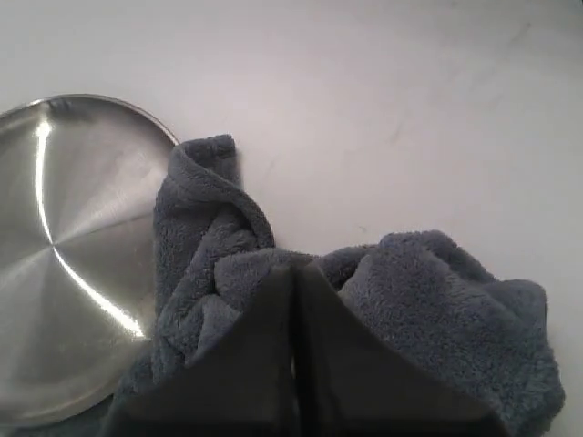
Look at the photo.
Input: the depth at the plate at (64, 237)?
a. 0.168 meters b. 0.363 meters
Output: b.
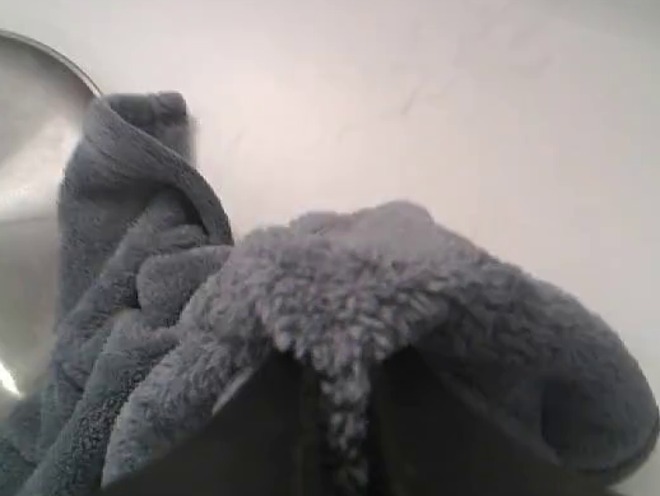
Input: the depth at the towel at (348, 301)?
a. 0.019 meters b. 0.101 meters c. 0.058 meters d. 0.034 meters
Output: b.
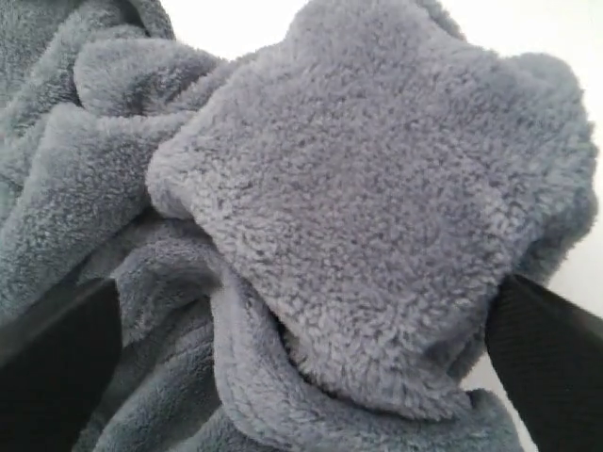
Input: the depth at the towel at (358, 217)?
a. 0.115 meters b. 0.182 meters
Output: a.
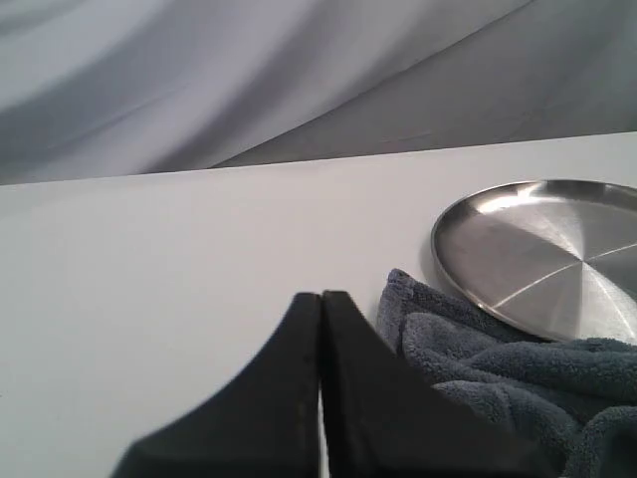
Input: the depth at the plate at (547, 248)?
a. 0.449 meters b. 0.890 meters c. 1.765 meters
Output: a.
